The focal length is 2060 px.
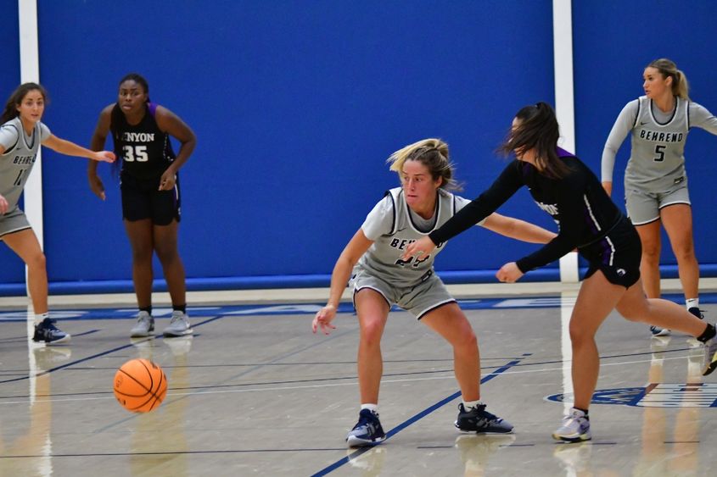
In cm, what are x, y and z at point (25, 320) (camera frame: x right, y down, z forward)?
(-316, 78, 1953)

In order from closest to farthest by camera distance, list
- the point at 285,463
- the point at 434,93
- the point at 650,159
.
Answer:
1. the point at 285,463
2. the point at 650,159
3. the point at 434,93

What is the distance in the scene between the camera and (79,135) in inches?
920

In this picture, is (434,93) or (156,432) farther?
(434,93)

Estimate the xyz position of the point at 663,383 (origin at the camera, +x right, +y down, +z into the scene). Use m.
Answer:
(1.68, 0.80, 11.36)

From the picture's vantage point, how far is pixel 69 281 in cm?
2371

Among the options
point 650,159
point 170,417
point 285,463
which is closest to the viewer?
point 285,463

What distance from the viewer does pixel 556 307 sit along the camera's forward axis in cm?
1825

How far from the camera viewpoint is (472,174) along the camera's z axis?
2267 centimetres

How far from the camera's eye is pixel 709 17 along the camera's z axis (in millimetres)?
21726

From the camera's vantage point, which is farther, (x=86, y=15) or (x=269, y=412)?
(x=86, y=15)

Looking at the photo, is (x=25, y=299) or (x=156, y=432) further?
(x=25, y=299)

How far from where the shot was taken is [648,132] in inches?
585

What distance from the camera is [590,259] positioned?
9444 millimetres

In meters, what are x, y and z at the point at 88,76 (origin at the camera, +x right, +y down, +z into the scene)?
(-3.06, -1.84, 23.35)

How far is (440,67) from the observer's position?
22597 mm

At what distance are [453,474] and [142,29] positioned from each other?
15670 mm

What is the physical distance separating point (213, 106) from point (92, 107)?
143 centimetres

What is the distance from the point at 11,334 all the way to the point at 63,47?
640 cm

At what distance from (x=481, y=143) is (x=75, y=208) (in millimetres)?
4727

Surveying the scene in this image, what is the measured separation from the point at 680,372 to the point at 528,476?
416cm

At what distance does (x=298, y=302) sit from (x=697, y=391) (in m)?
10.5

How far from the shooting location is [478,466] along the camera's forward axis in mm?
8381
